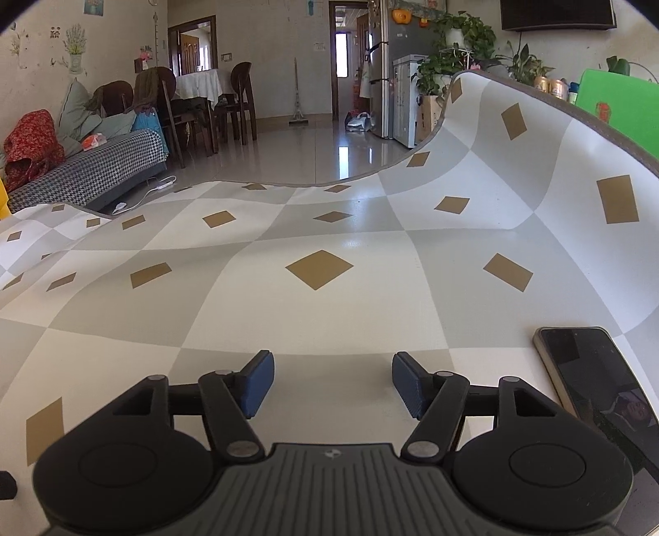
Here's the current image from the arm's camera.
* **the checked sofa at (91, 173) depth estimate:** 109 centimetres
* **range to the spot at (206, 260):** 29 centimetres
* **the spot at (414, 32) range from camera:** 190 centimetres
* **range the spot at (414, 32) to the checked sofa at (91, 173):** 263 centimetres
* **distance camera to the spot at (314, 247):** 29 centimetres
